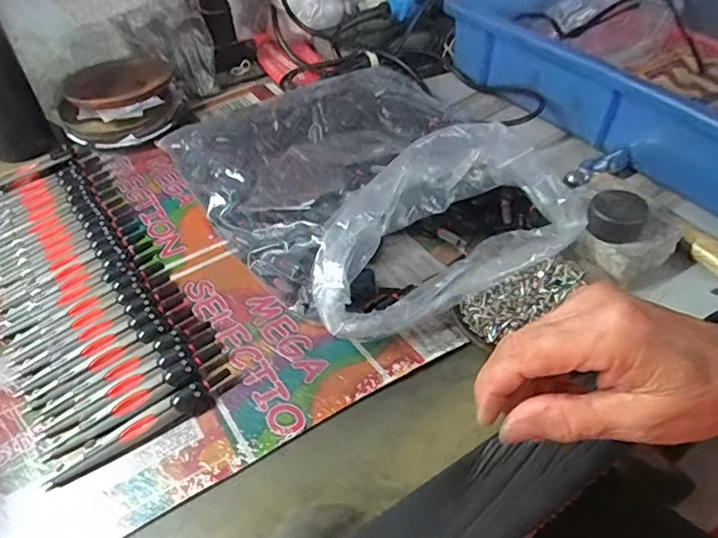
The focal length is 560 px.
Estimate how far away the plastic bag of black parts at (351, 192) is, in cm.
47.3
